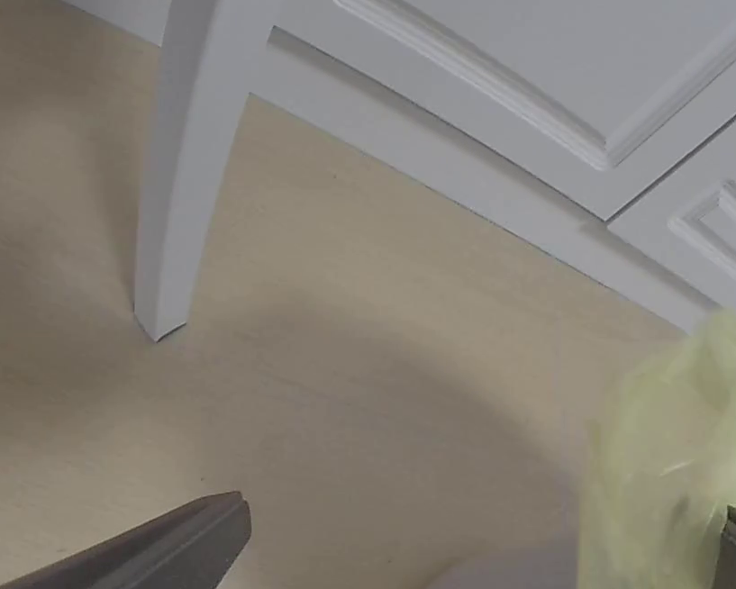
- depth from camera for the spot at pixel (x=187, y=549)
Answer in centimeters.
- 7.8 cm.
- depth from camera for the spot at pixel (x=131, y=415)
Answer in centimeters.
- 26.9 cm.
- depth from camera for the spot at pixel (x=643, y=198)
Answer in centimeters.
- 42.2 cm.
- depth from camera for the spot at pixel (x=257, y=317)
Answer in centimeters.
- 33.7 cm.
- depth from camera for the spot at pixel (x=428, y=168)
Answer in centimeters.
- 47.3 cm.
- depth from camera for the spot at pixel (x=431, y=359)
Answer in centimeters.
- 38.3 cm.
- How far is the spot at pixel (x=643, y=198) from the spot at pixel (x=131, y=415)? Answer in centimeters.
- 48.3 cm.
- How far off is the spot at pixel (x=361, y=419) from whoever took this picture? Answer in centimeters.
- 33.1 cm.
